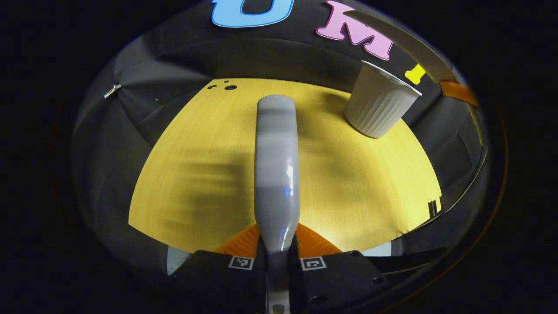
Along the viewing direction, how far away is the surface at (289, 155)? 4 inches
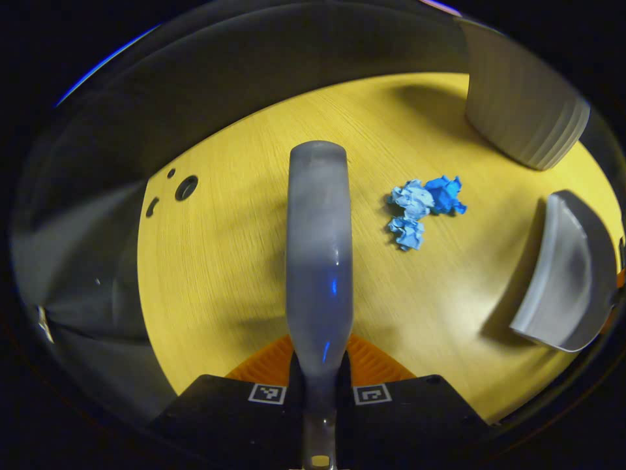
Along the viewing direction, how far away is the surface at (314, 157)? 5 inches
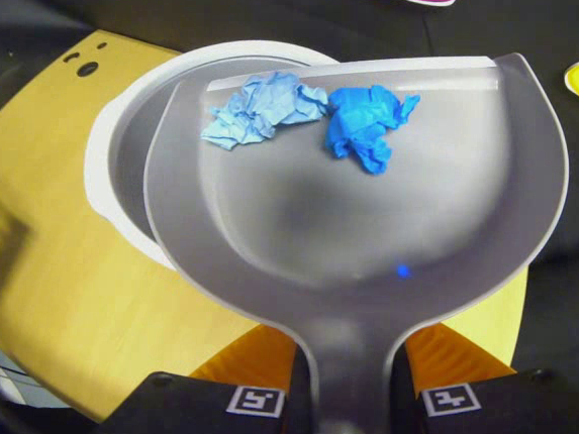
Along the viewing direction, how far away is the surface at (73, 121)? 19 inches
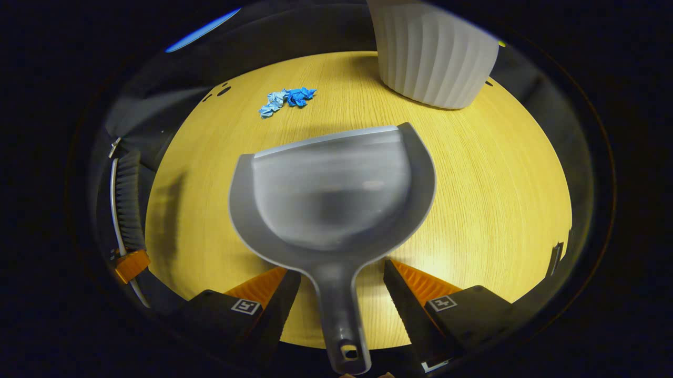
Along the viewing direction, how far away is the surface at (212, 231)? 7 inches
